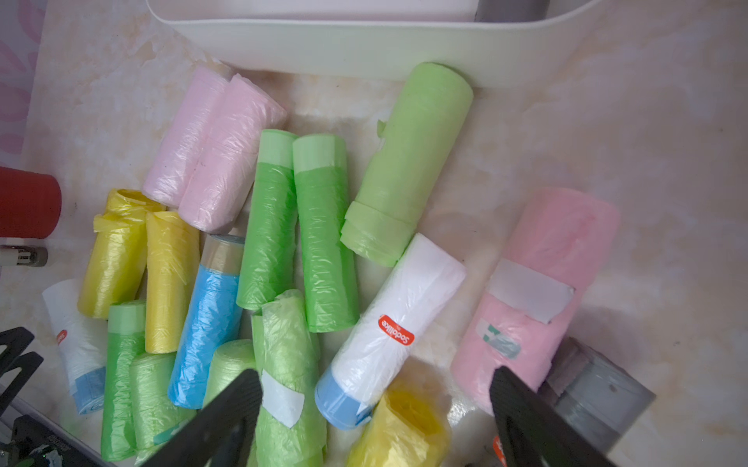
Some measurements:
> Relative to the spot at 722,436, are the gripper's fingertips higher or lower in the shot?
higher
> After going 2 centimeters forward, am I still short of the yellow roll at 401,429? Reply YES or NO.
YES
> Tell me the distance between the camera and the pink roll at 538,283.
15.0 centimeters
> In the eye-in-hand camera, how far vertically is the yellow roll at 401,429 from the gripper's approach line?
down: 10.0 centimeters
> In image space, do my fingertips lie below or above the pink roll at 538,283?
below
